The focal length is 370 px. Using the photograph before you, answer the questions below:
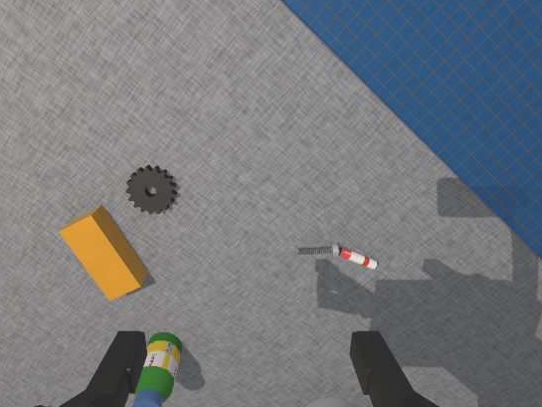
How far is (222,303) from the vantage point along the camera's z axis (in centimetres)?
44.0

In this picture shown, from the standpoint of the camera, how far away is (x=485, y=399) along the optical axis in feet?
1.684

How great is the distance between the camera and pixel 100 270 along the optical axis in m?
0.382

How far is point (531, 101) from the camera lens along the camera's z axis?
1326mm

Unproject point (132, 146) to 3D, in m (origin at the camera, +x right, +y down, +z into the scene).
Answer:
(-0.143, -0.059, 0.367)

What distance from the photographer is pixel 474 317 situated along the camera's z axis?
0.465m

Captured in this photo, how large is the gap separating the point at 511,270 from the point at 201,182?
1.188ft

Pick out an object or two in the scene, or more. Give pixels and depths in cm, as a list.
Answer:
- block (104, 253): 37.6 cm
- bottle (157, 375): 39.2 cm
- battery (357, 258): 41.6 cm
- gear (147, 197): 37.7 cm
- bolt (320, 250): 41.0 cm

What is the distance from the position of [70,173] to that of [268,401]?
0.385 metres

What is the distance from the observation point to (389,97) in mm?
1289

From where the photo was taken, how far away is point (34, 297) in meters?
0.424

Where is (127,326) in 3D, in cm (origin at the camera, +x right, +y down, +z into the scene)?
(-17.9, 15.4, 44.6)

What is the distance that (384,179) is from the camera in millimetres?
396
